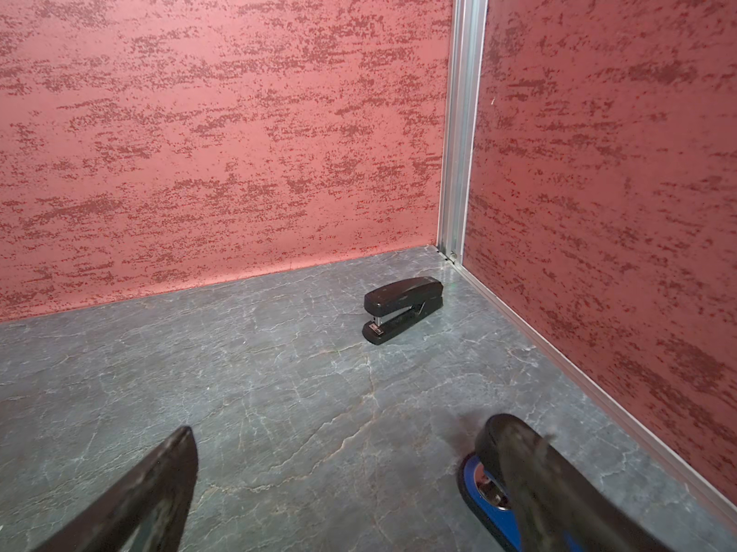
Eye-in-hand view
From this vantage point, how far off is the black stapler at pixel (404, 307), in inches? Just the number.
13.6

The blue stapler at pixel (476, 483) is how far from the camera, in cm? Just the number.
20.8

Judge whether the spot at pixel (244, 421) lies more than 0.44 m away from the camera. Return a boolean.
false

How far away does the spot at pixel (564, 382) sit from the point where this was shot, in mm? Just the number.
286

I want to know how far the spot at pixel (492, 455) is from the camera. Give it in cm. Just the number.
18.1

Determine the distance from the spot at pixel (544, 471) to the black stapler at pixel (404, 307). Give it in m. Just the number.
0.264

